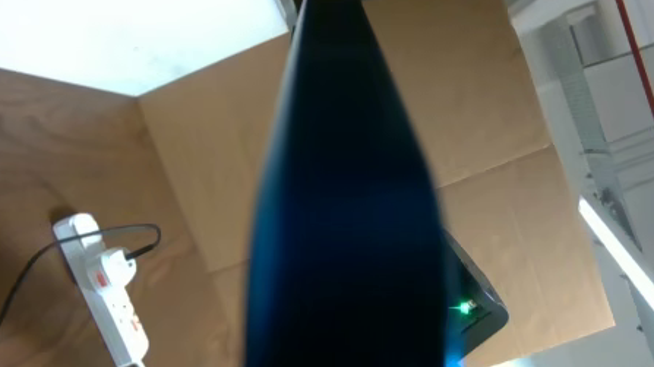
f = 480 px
(1) How far away does the spot at column 139, row 217 sit from the point where this was shot?
A. 1.21 metres
B. 0.83 metres
Solution: B
(2) Give the depth of the spot at column 603, row 13 relative to the camera.
A. 2.91 metres
B. 1.47 metres
Solution: A
(3) Determine whether the spot at column 621, row 199 is positioned farther from the camera than the spot at column 142, row 8.
A. No
B. Yes
Solution: B
(4) Estimate how far the spot at column 142, row 8 lies from the spot at column 621, row 199 in the physical scene.
A. 3.21 metres
B. 2.27 metres
Solution: A
(5) The spot at column 562, row 3 is less than 2 metres from camera, true?
A. No
B. Yes
Solution: A
(6) Along the viewing direction, how far away is the spot at column 607, row 345?
A. 3.38 metres
B. 13.78 metres
C. 8.63 metres
D. 5.40 metres
Solution: A
